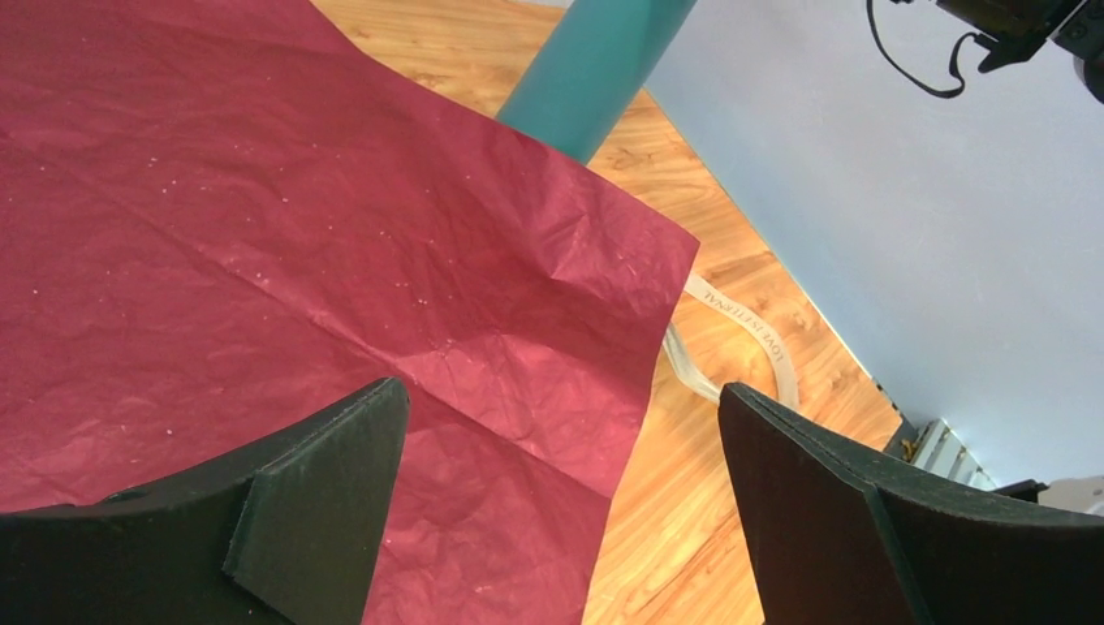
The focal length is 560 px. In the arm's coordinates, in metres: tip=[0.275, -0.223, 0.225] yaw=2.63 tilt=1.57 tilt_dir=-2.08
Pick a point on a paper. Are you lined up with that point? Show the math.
Paper: pixel (289, 235)
Where the gripper would land if lowered vertically: (371, 577)
Gap right in the picture: about -0.106 m
Gap up in the picture: about 0.199 m
Picture right, in the arm's axes = (cos(yaw), sin(yaw)) = (cos(2.63), sin(2.63)) = (-0.872, 0.490)
Picture up, in the arm's axes = (-sin(yaw), cos(yaw)) = (-0.490, -0.872)
Move = gap right * picture right + gap up * picture up = -0.106 * (-0.872, 0.490) + 0.199 * (-0.490, -0.872) = (-0.005, -0.225) m
Target = tip + move = (0.275, -0.223) + (-0.005, -0.225) = (0.270, -0.448) m
Length of the move = sqrt((-0.005)^2 + (-0.225)^2) = 0.225 m
Lined up (within 0.02 m)? 0.225 >= 0.02, so no
